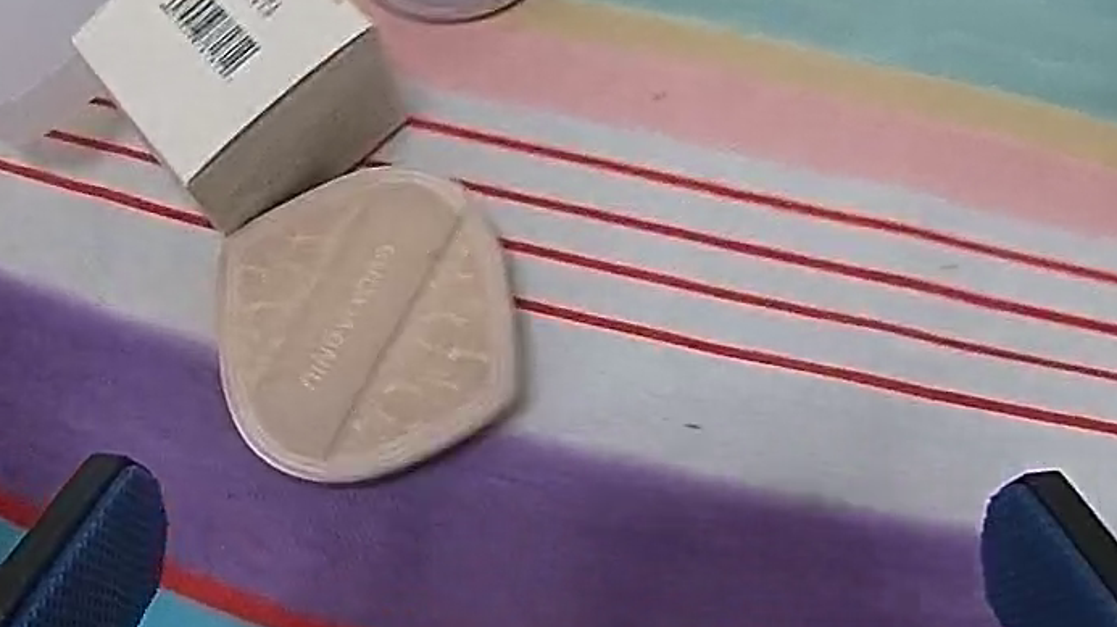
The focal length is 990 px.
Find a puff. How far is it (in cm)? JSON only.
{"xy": [368, 326], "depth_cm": 19.7}
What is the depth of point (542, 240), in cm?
22.1
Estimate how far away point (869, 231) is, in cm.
22.0
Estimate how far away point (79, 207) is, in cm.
22.8
